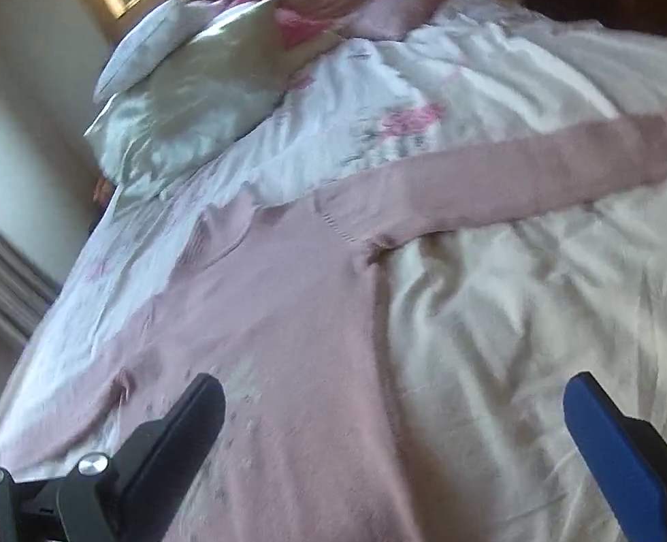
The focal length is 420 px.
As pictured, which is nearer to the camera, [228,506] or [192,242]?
[228,506]

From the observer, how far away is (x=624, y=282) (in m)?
0.291

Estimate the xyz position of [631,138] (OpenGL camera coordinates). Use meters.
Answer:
(0.336, 0.153, -0.370)

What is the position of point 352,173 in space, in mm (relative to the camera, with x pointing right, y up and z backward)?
(26, 146, -616)

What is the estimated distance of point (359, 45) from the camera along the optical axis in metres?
1.081

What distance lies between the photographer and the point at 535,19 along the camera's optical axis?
2.815 ft

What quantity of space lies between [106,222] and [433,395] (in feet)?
4.130

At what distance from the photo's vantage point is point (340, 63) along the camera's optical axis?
103.9 centimetres

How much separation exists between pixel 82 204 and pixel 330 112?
1.862 m

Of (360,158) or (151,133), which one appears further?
(151,133)

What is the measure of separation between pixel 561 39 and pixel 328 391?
71.1 cm

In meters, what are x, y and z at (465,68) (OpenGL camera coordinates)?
(0.236, 0.379, -0.683)

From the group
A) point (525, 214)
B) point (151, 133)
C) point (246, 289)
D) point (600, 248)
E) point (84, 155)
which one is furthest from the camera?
point (84, 155)

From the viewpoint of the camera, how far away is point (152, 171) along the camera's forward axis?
1.093m

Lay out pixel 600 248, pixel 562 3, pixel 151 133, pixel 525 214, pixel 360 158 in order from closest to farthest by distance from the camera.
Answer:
pixel 600 248 → pixel 525 214 → pixel 360 158 → pixel 151 133 → pixel 562 3

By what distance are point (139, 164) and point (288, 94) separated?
50.7cm

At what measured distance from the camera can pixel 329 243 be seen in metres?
0.523

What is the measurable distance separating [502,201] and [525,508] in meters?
0.312

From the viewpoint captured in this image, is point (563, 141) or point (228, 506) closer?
point (228, 506)

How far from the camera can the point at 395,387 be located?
0.343 m

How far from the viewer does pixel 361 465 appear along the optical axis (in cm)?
31.4

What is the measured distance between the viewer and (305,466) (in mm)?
343

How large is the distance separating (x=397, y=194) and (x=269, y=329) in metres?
0.229
